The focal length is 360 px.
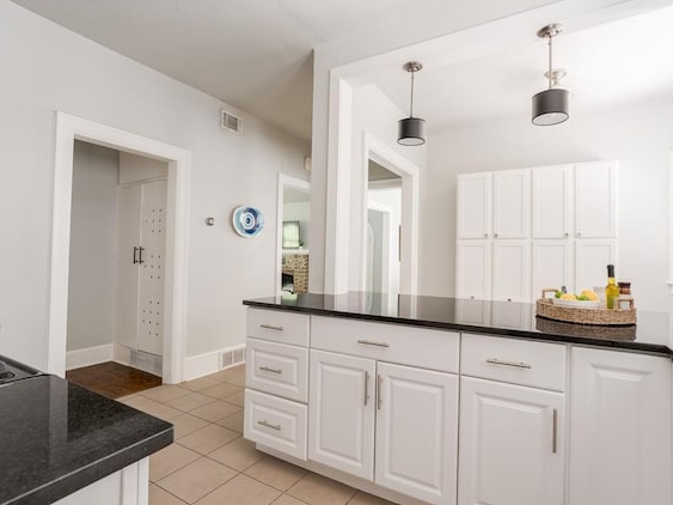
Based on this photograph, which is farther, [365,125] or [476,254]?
[476,254]

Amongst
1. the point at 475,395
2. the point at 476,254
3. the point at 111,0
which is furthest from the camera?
the point at 476,254

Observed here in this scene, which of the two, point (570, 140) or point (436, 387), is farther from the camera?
point (570, 140)

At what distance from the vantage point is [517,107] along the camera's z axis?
354 centimetres

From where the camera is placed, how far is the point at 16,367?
0.97 meters

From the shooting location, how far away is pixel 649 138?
331 centimetres

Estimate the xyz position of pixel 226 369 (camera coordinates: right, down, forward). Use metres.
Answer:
(-1.12, 1.20, 3.73)

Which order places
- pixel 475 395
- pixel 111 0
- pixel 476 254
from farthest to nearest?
pixel 476 254
pixel 111 0
pixel 475 395

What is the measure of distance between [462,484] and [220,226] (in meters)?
3.02

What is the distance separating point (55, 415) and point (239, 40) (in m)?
2.70

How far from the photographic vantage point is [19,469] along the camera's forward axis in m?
0.49

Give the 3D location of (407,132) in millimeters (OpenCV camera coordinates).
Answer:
(541, -916, 2721)

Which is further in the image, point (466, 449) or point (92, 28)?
point (92, 28)

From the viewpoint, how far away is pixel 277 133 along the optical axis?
4338 millimetres

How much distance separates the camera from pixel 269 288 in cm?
428

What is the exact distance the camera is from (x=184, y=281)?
3300 millimetres

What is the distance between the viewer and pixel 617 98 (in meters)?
3.24

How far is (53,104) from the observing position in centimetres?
248

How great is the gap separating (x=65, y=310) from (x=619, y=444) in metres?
3.14

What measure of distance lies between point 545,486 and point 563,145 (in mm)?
3491

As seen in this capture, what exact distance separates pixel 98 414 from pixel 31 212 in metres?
2.34

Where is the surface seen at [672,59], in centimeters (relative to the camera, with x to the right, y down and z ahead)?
(256, -147, 263)

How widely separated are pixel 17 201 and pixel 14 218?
106 millimetres
